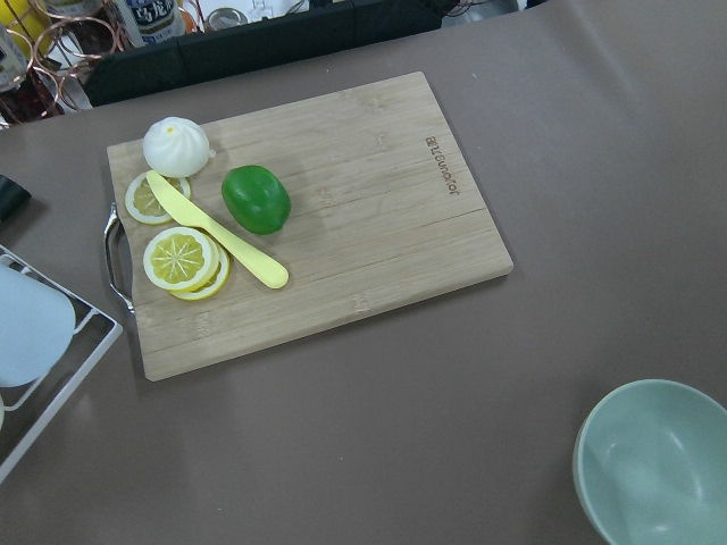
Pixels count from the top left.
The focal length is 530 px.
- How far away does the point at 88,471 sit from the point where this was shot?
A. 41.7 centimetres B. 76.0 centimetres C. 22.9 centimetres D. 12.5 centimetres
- A.
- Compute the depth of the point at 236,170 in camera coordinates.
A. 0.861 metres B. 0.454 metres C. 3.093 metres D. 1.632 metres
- B.
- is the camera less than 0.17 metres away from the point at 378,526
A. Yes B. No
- B.
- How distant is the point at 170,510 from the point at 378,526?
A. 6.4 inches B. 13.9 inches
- A.
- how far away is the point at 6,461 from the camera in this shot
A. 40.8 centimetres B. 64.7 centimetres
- A.
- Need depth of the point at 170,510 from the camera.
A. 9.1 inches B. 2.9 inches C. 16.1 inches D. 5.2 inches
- C.
